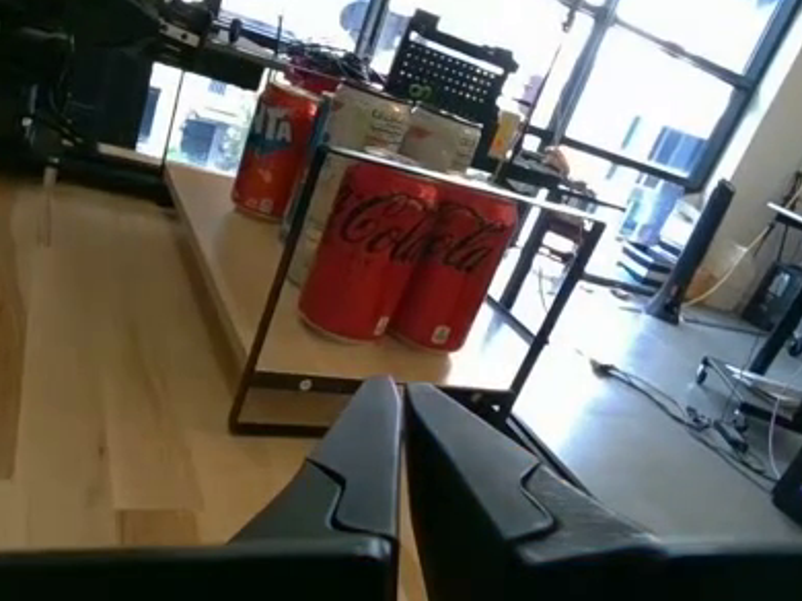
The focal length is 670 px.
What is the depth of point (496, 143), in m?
2.753
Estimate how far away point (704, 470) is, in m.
2.652
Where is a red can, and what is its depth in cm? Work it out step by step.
Position in the image: (272, 159)
Edges: (256, 214), (295, 86)
Apparent size = sqrt((295 - 256)**2 + (214 - 86)**2) = 134 px
True size ~ 12.3 cm
Distance = focal length * true size / apparent size = 670 * 12.3 / 134 = 61.5 cm
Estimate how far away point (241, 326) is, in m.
0.428
